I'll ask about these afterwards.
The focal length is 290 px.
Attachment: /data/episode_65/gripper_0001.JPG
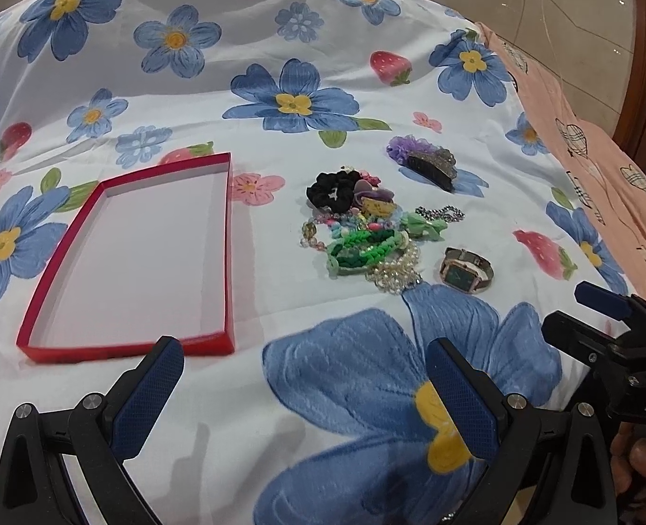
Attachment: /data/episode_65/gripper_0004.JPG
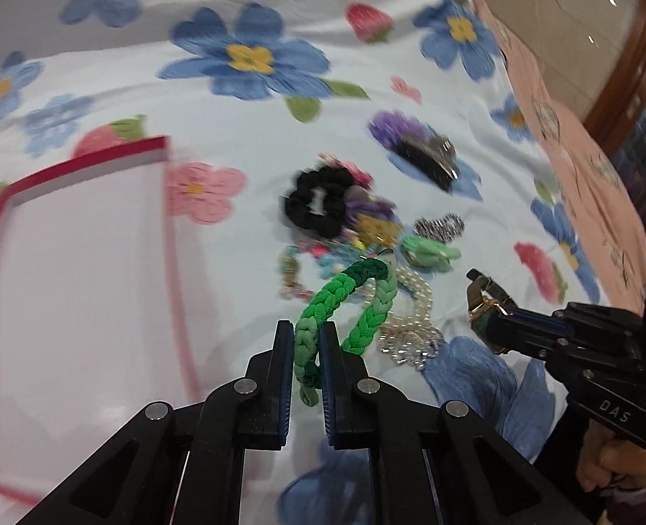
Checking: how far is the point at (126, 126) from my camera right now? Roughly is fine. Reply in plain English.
Seen from the camera, the point at (126, 126) lies at a depth of 24cm.
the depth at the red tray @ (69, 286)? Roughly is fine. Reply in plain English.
The red tray @ (69, 286) sits 16cm from the camera.
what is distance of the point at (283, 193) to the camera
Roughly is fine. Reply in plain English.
In camera coordinates, the point at (283, 193) has a depth of 25cm.
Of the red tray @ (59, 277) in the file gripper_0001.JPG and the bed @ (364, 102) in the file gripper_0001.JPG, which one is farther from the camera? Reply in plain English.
Between the bed @ (364, 102) in the file gripper_0001.JPG and the red tray @ (59, 277) in the file gripper_0001.JPG, the more distant from the lens is the bed.
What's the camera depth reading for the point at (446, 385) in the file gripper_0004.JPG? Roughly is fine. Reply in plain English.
The z-distance from the camera to the point at (446, 385) in the file gripper_0004.JPG is 17cm.
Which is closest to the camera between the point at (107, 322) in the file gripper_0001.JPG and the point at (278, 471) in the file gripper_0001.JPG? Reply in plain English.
Of the point at (107, 322) in the file gripper_0001.JPG and the point at (278, 471) in the file gripper_0001.JPG, the lower depth value goes to the point at (278, 471) in the file gripper_0001.JPG.
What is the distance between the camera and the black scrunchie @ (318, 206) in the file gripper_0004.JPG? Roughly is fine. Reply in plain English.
Seen from the camera, the black scrunchie @ (318, 206) in the file gripper_0004.JPG lies at a depth of 24cm.
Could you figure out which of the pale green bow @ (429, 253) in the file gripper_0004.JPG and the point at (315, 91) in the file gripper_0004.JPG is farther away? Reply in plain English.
When the pale green bow @ (429, 253) in the file gripper_0004.JPG and the point at (315, 91) in the file gripper_0004.JPG are compared by camera distance, the farther is the point at (315, 91) in the file gripper_0004.JPG.
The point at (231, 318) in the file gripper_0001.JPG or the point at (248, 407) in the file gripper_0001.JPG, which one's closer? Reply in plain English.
Of the point at (248, 407) in the file gripper_0001.JPG and the point at (231, 318) in the file gripper_0001.JPG, the shallower in depth is the point at (248, 407) in the file gripper_0001.JPG.
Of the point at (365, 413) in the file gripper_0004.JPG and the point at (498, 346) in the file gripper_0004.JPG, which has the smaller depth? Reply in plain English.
Comparing the point at (365, 413) in the file gripper_0004.JPG and the point at (498, 346) in the file gripper_0004.JPG, the smaller distance from the camera belongs to the point at (365, 413) in the file gripper_0004.JPG.
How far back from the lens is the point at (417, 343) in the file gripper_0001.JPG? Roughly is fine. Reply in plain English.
As far as I can tell, the point at (417, 343) in the file gripper_0001.JPG is 20cm from the camera.
